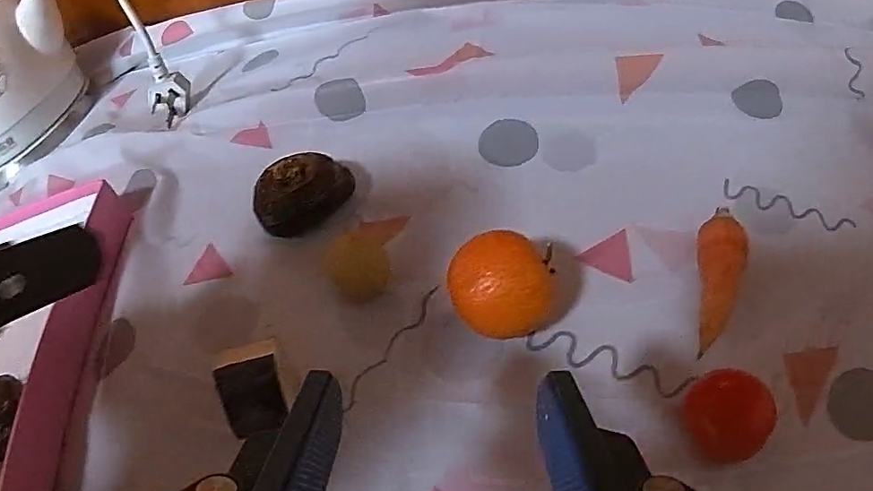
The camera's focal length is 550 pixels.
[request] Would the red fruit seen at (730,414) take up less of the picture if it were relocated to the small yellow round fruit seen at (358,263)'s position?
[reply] yes
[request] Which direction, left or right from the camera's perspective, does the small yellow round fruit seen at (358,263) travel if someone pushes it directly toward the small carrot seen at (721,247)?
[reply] right
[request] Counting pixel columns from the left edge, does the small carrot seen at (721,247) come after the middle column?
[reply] yes
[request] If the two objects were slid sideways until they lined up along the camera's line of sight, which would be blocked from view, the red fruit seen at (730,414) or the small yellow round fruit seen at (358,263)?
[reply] the small yellow round fruit
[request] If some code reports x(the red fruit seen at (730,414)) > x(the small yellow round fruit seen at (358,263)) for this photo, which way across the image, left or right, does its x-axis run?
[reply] right
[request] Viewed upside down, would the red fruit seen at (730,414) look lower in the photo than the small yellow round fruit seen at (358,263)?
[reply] no
